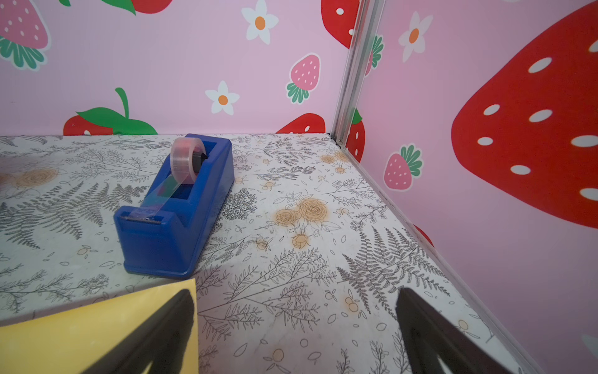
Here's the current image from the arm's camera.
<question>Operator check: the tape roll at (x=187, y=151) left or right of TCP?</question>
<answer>left</answer>
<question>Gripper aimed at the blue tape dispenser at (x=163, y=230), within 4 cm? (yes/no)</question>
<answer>no</answer>
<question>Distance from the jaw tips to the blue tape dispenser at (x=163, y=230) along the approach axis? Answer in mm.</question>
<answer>around 72 mm</answer>
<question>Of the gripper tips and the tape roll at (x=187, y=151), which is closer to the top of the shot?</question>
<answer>the tape roll at (x=187, y=151)</answer>
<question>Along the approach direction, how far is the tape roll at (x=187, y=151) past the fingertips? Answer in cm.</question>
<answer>around 14.7 cm</answer>
